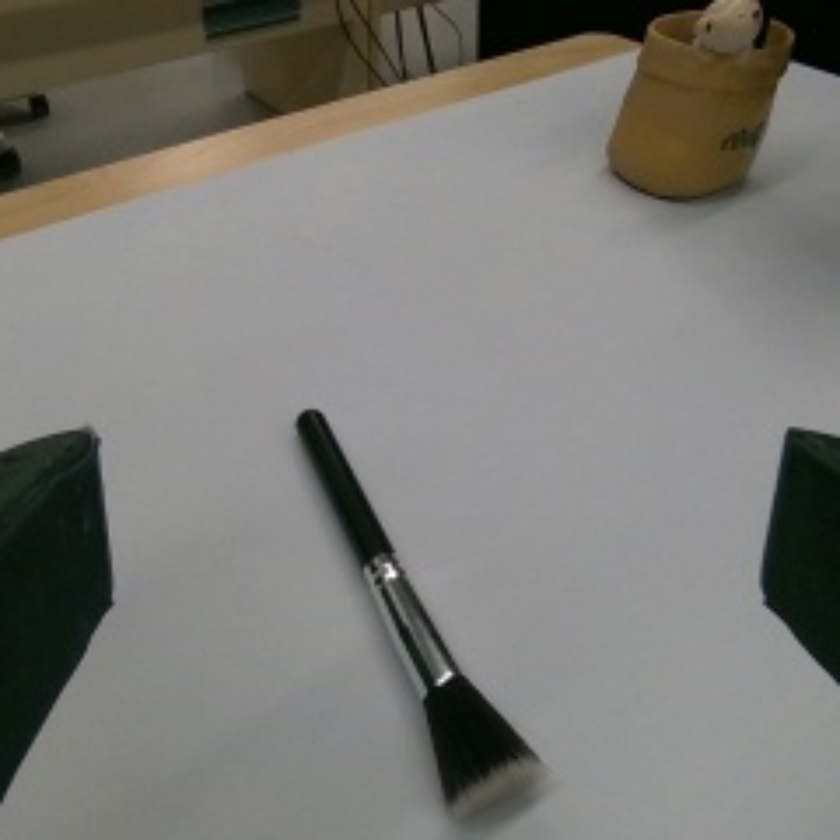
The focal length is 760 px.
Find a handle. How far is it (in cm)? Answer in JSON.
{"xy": [337, 481], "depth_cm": 25.9}
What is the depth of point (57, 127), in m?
1.98
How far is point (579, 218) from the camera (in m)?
0.41
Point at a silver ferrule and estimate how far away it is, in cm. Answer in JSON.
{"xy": [432, 670], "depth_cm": 21.0}
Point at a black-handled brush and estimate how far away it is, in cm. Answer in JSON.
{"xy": [488, 761], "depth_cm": 19.0}
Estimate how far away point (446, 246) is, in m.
0.39
